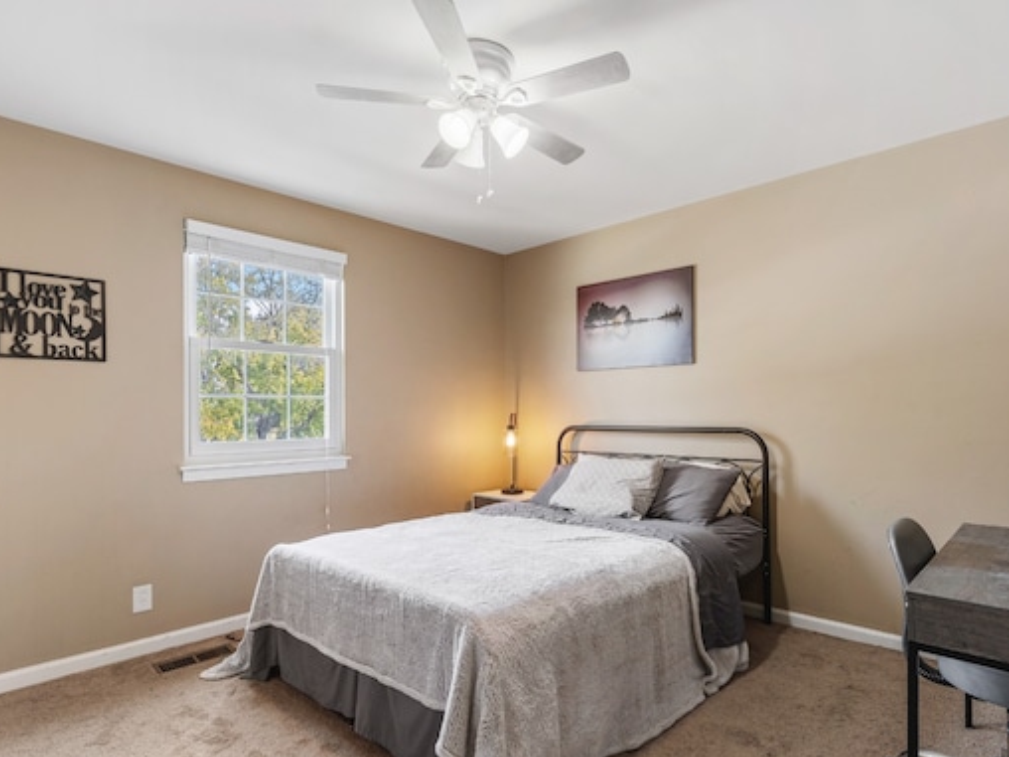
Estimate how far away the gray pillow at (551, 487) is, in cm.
375.4
